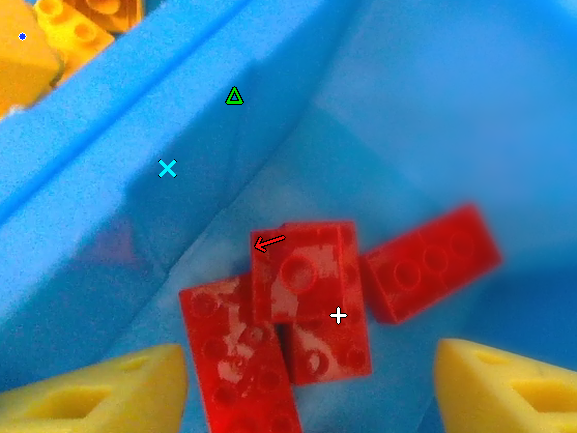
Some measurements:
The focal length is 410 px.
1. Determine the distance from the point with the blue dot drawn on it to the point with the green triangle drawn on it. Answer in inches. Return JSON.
{"answer_in": 2.3}
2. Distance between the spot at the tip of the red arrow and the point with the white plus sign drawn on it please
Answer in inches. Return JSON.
{"answer_in": 1.5}
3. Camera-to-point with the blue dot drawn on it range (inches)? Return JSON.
{"answer_in": 3.9}
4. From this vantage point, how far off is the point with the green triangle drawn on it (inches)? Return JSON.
{"answer_in": 3.3}
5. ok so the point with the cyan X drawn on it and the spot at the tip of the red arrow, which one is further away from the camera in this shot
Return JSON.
{"answer": "spot at the tip of the red arrow"}
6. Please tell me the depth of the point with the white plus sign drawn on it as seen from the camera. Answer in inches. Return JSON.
{"answer_in": 5.5}
